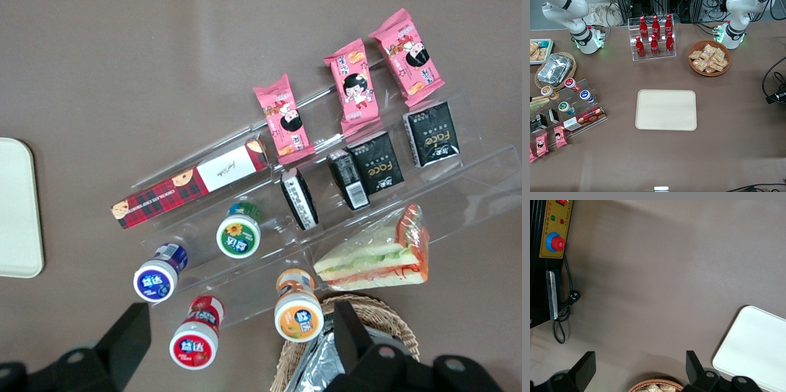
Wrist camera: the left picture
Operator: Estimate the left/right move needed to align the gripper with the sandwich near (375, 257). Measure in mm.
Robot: Right 126 millimetres.
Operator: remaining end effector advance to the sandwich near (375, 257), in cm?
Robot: About 17.4 centimetres.
